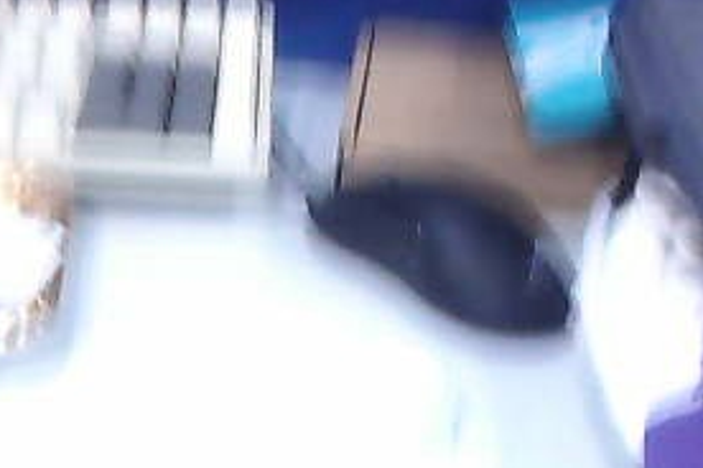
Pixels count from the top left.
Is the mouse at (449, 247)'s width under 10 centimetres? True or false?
True.
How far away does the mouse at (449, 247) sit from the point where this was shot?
43.9 centimetres.
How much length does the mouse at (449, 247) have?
It's 10.1 centimetres long.
